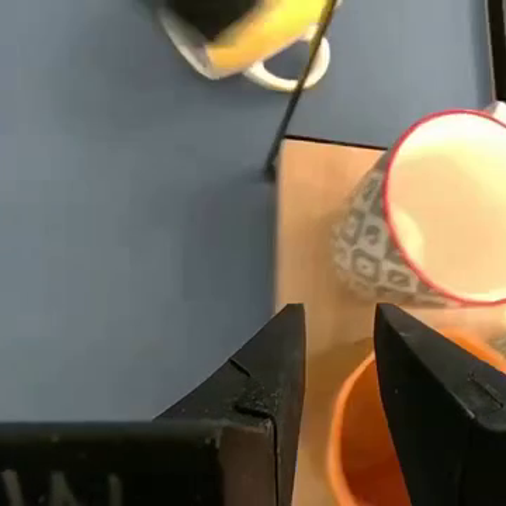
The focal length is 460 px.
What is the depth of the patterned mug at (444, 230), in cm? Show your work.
Real span ≈ 7.4 cm
Endpoints: (427, 117), (456, 303)
Span in the image = √((456 - 427)² + (303 - 117)²) = 188 px
Depth = focal length · real span / span in the image = 460 · 7.4 / 188 = 18.1 cm
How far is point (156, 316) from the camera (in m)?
0.287
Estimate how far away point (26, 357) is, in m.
0.263
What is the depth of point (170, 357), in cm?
28.5
